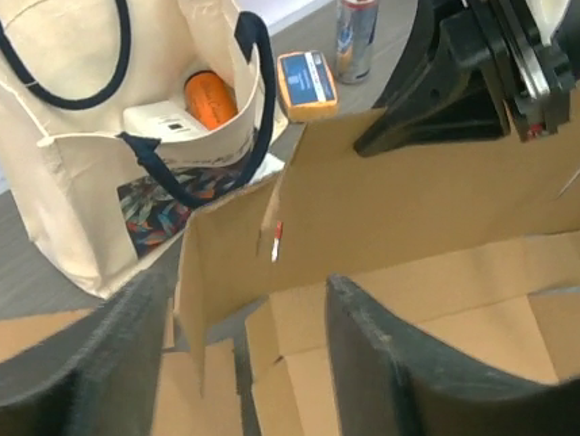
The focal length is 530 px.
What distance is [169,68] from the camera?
0.686m

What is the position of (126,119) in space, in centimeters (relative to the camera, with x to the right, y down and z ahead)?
(-21.3, -12.7, 67.7)

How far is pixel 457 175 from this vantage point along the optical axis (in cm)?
37.6

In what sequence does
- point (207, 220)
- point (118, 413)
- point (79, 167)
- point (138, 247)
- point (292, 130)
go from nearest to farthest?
point (118, 413)
point (207, 220)
point (79, 167)
point (138, 247)
point (292, 130)

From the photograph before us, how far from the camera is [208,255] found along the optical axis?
341 millimetres

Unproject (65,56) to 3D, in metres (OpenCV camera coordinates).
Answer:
(-0.262, -0.189, 0.602)

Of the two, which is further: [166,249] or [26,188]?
[166,249]

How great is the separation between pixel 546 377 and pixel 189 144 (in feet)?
1.323

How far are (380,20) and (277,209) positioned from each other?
62.4cm

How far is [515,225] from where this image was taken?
1.617 feet

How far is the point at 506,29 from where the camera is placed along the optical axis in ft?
0.643

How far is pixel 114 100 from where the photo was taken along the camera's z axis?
66.4 cm

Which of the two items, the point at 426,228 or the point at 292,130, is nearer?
the point at 426,228

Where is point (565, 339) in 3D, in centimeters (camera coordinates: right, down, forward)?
(26.6, 11.7, 52.7)

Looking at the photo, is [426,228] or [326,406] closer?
[426,228]

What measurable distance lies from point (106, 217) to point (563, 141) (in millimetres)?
396

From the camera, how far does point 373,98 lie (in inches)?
30.03

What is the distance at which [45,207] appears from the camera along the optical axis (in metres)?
0.523

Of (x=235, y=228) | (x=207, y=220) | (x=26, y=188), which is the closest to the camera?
(x=207, y=220)

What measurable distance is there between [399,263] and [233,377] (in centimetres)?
20.1

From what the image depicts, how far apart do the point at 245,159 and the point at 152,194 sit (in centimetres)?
10.4

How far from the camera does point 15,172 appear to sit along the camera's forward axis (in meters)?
0.515

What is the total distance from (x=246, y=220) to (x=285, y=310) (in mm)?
177
